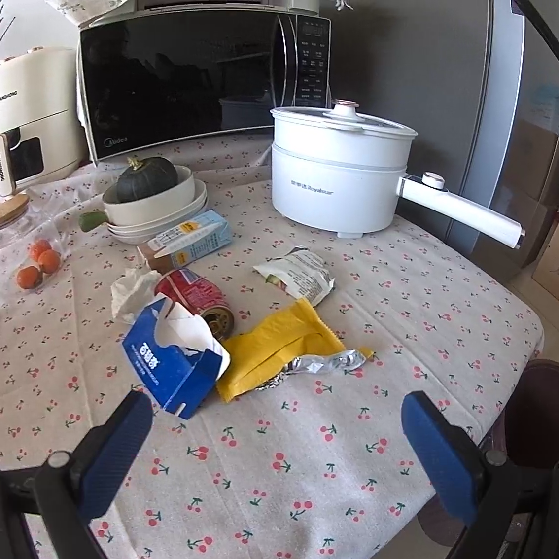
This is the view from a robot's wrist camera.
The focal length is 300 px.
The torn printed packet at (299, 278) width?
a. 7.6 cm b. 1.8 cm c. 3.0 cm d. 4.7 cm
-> a
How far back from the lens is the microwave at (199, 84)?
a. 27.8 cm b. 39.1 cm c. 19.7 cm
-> b
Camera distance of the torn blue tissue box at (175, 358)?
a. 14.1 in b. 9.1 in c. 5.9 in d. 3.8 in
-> b
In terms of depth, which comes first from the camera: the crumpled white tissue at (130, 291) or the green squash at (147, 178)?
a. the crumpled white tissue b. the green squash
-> a
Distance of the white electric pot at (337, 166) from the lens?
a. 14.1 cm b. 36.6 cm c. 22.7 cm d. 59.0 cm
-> b
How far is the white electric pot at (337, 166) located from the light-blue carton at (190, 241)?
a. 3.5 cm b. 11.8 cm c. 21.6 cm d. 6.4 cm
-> c
